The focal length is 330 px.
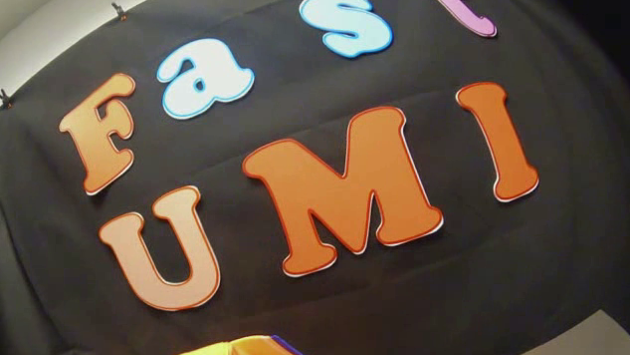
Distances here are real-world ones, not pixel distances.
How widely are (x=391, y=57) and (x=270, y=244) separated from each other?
0.620m

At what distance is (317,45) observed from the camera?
2.612 ft

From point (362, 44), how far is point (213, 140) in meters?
0.489

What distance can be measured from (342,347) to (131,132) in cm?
84.2

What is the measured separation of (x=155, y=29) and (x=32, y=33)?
89.8 centimetres

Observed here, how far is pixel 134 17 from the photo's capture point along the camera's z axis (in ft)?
2.943

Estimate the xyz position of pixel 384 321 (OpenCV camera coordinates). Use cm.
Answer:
(18.5, 35.9, 68.6)

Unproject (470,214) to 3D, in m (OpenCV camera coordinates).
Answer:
(0.375, 0.070, 0.713)

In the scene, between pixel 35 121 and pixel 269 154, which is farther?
pixel 35 121

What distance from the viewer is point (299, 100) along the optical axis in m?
0.762

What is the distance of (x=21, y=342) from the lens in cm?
49.0

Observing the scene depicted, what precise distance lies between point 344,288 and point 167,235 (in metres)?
0.452

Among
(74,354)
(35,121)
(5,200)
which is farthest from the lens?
(35,121)

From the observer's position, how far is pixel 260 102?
0.771 metres

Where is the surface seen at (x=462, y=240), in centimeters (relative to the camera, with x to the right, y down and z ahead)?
(35.6, 13.7, 70.6)

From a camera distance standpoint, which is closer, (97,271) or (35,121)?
(97,271)

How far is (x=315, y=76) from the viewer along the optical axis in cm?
77.5

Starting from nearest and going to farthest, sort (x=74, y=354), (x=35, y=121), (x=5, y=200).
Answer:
1. (x=74, y=354)
2. (x=5, y=200)
3. (x=35, y=121)

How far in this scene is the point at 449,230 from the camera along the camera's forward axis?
70.9cm

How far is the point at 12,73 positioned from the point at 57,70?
18.90 inches

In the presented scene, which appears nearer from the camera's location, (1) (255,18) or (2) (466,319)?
(2) (466,319)

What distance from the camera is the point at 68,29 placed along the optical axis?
98.6cm

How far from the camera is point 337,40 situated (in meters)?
0.796
